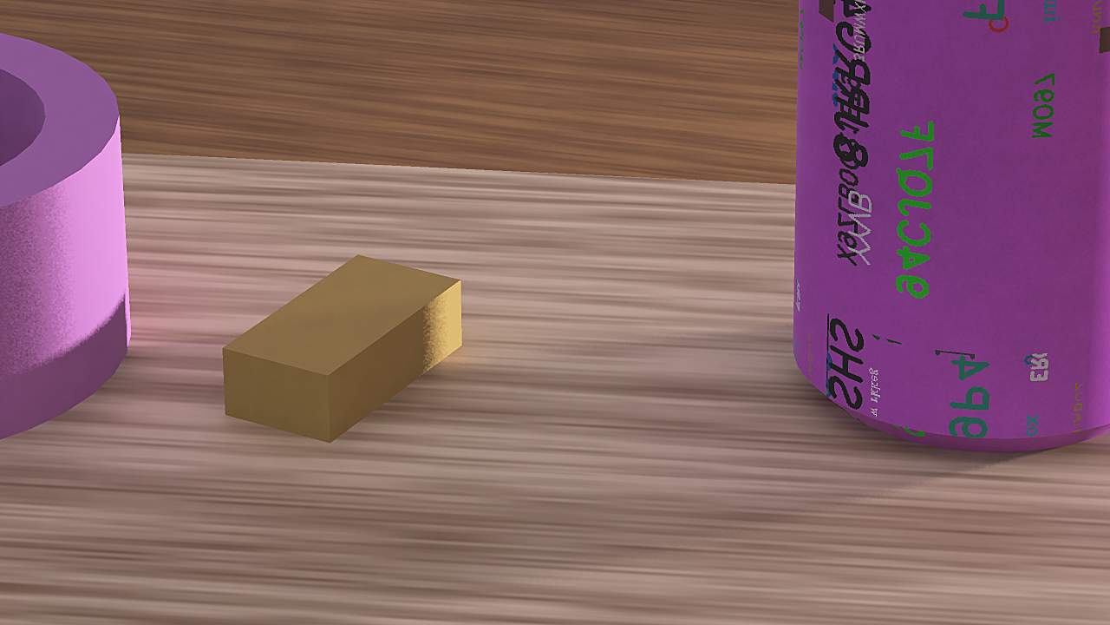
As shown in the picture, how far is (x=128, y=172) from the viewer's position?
98.4 cm

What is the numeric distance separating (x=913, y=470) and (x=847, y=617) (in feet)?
0.190

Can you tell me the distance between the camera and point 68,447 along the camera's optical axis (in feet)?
2.847

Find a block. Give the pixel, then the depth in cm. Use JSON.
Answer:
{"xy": [342, 348], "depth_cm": 87.2}

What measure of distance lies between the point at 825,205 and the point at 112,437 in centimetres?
14.4

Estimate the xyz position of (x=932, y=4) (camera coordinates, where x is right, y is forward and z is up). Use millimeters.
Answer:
(68, 820, 56)

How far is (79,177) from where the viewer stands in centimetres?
86.7

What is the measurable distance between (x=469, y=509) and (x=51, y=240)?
0.318ft

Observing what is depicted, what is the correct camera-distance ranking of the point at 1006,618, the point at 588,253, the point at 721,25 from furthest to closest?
the point at 721,25
the point at 588,253
the point at 1006,618

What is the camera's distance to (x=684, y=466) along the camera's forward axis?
33.81 inches

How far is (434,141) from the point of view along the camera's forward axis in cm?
178.6

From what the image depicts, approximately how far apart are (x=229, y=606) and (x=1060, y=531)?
0.154m

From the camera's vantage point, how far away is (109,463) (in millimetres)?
861

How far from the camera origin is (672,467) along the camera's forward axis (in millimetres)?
858

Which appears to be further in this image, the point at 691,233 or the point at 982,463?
the point at 691,233

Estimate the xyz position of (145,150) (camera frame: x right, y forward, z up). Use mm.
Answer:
(-161, 1781, 64)

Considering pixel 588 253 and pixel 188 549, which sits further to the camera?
pixel 588 253

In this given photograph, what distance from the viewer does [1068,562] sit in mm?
824
